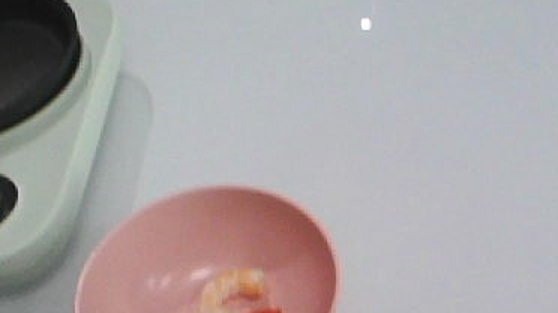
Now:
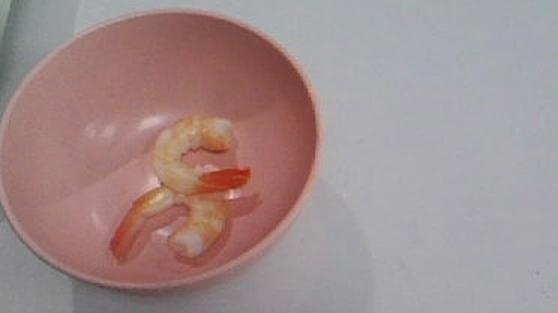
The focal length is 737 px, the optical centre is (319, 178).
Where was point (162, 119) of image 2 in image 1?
[207, 272]
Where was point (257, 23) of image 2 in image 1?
[283, 194]
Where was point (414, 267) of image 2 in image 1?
out of view
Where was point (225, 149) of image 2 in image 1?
[259, 294]
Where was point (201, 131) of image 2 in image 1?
[240, 281]
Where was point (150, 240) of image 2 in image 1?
out of view
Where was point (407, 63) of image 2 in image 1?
[408, 222]
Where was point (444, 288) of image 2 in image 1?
out of view
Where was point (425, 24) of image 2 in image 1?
[421, 190]
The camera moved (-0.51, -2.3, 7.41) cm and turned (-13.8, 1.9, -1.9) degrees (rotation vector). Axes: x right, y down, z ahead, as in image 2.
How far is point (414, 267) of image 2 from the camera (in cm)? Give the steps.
In image 1: out of view, so can't triangulate
Depth by eye ≈ 34.5 cm
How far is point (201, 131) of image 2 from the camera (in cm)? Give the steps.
In image 1: (240, 281)
Lens distortion: small
Without the rotation = (240, 281) rotated by (13.8, -1.9, 1.9) degrees = (215, 100)
Disparity in y = 100 - 131 = -31 px
Pixels from centre = 100 - 178 = -78 px
Depth = (focal length × move down - pixels from centre × move ahead) / disparity = (737 × (-2.3) - (-78) × 7.41) / (-31) = (-1695.1 - (-577.98)) / (-31) = -1117.12 / (-31) = 36.0 cm
